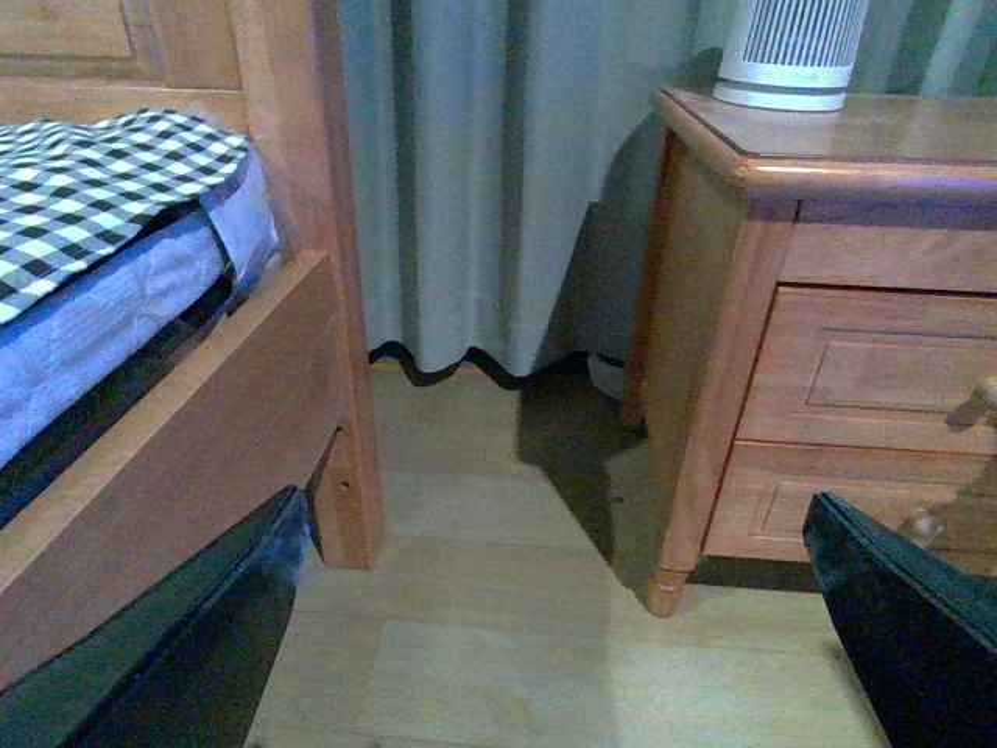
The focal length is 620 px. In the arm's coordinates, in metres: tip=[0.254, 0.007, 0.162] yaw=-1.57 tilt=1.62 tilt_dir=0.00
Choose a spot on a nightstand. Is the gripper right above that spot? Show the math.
Nightstand: at (734, 329)
Going straight down, the gripper lands: below the image
Gap right in the image ~ 0.177 m
Gap up in the image ~ 0.356 m
Image right, in the arm's axes = (cos(yaw), sin(yaw)) = (cos(-1.57), sin(-1.57)) = (0.001, -1.000)
Image up, in the arm's axes = (-sin(yaw), cos(yaw)) = (1.000, 0.001)
Move = gap right * image right + gap up * image up = 0.177 * (0.001, -1.000) + 0.356 * (1.000, 0.001) = (0.356, -0.177) m
New position = tip + move = (0.254, 0.007) + (0.356, -0.177) = (0.610, -0.170) m
Length of the move = sqrt(0.356**2 + (-0.177)**2) = 0.398 m
Lined up (within 0.02 m)? 0.398 >= 0.02, so no
